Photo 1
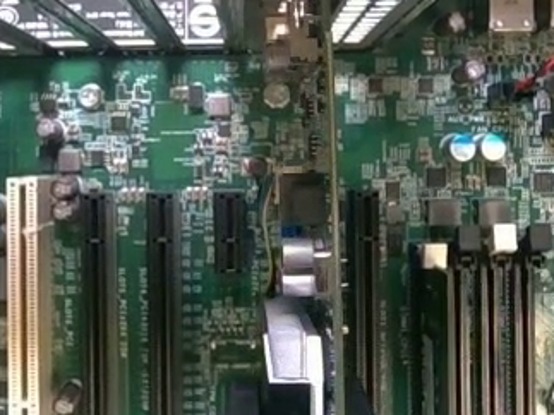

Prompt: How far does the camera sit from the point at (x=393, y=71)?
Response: In this image, the depth of the point at (x=393, y=71) is roughly 21.2 centimeters.

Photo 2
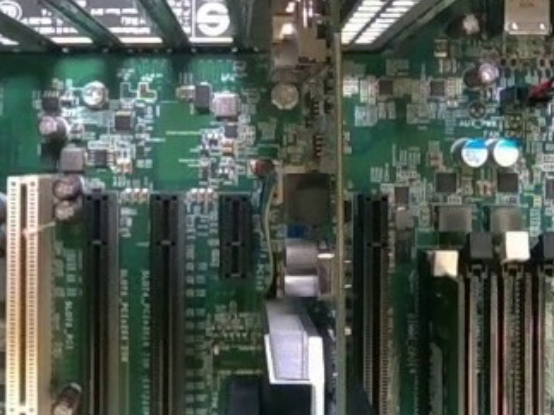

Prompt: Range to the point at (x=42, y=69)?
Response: From where the picture was taken, the point at (x=42, y=69) is about 20.4 centimeters away.

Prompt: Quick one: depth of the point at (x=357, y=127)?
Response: The depth at the point at (x=357, y=127) is 20.8 centimeters.

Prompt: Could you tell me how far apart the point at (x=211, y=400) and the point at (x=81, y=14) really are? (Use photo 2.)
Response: Taking depth into account, the point at (x=211, y=400) and the point at (x=81, y=14) are 12.3 centimeters apart.

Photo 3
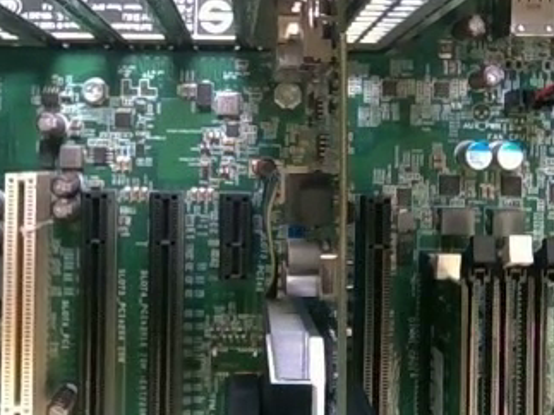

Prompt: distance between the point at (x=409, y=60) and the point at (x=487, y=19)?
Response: The distance of the point at (x=409, y=60) from the point at (x=487, y=19) is about 2.6 centimeters.

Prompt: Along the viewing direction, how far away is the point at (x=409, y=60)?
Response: From the look of it, the point at (x=409, y=60) is 20.5 centimeters from the camera.

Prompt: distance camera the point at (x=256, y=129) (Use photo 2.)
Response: The point at (x=256, y=129) lies at roughly 20.7 centimeters from the camera.

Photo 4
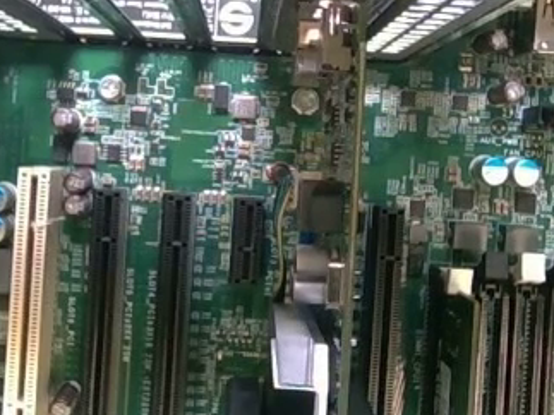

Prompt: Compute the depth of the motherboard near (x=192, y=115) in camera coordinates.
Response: In camera coordinates, the motherboard near (x=192, y=115) has a depth of 20.2 centimeters.

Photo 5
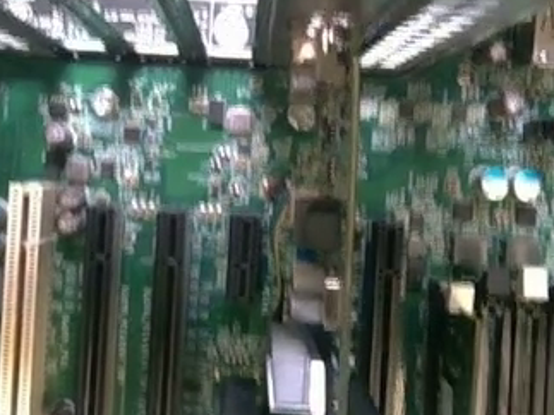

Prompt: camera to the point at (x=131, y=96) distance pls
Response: The distance between the lens and the point at (x=131, y=96) is 19.8 centimeters.

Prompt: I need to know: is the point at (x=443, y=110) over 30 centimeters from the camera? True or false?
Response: false

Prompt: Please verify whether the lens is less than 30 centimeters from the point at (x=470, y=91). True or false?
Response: true

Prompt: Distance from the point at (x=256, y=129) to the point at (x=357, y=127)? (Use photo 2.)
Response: Straight-line distance, the point at (x=357, y=127) to the point at (x=256, y=129): 3.1 centimeters.

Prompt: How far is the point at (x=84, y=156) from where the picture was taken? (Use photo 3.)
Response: In camera coordinates, the point at (x=84, y=156) has a depth of 20.3 centimeters.

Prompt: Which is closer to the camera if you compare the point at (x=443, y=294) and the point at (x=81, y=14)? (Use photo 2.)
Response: Between the point at (x=81, y=14) and the point at (x=443, y=294), the nearer to the camera turns out to be the point at (x=81, y=14).

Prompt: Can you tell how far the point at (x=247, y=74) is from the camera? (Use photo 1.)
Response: Relative to the camera, the point at (x=247, y=74) sits at a depth of 21.1 centimeters.

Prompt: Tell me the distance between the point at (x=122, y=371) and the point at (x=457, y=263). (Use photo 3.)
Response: A string stretched from the point at (x=122, y=371) to the point at (x=457, y=263) would measure 10.4 centimeters.

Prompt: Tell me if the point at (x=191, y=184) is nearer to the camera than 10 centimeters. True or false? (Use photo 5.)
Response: false

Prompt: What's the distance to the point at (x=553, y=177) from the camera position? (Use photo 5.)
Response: The point at (x=553, y=177) has a depth from the camera of 20.6 centimeters.

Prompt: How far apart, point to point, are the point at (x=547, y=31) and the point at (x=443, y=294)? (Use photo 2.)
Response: The point at (x=547, y=31) and the point at (x=443, y=294) are 8.1 centimeters apart.

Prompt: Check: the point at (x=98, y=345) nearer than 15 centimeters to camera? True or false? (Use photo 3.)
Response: false

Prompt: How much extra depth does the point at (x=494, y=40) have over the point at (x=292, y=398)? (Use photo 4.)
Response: The point at (x=494, y=40) is more remote from the camera than the point at (x=292, y=398) by 6.2 centimeters.

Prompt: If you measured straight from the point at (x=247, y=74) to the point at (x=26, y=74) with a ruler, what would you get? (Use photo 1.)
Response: A straight line from the point at (x=247, y=74) to the point at (x=26, y=74) would be 7.1 centimeters long.

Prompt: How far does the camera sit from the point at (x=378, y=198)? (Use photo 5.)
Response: The range from the camera to the point at (x=378, y=198) is 20.4 centimeters.

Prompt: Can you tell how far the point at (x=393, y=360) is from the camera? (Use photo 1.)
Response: In camera coordinates, the point at (x=393, y=360) has a depth of 21.7 centimeters.

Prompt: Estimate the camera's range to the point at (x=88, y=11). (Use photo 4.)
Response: The point at (x=88, y=11) sits 16.1 centimeters from the camera.

